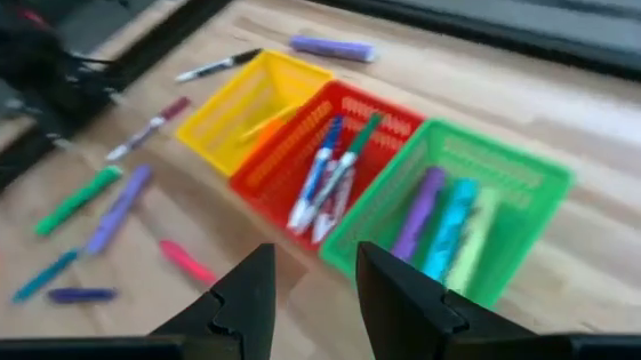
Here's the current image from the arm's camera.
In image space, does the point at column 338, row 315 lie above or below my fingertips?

The point at column 338, row 315 appears below the fingertips in the shot.

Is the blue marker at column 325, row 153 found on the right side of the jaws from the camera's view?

Yes

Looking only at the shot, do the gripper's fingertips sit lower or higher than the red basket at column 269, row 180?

In the shot, the gripper's fingertips appear lower than the red basket at column 269, row 180.

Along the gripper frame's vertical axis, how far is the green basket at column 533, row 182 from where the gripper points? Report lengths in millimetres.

Go 33 millimetres down.

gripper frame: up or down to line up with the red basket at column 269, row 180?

In the gripper's frame, pointing straight at the red basket at column 269, row 180 requires the gripper to move down.

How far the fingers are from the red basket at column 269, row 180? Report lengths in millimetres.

About 264 millimetres from the red basket at column 269, row 180.

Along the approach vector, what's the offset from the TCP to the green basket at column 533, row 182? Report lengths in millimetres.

The green basket at column 533, row 182: 164 millimetres.

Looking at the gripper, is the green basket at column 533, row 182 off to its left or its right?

The answer is right.

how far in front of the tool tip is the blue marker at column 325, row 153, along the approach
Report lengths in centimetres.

Close to 25.9 centimetres.

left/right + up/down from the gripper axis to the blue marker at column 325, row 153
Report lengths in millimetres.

It's 29 millimetres right and 37 millimetres down in the gripper's frame.

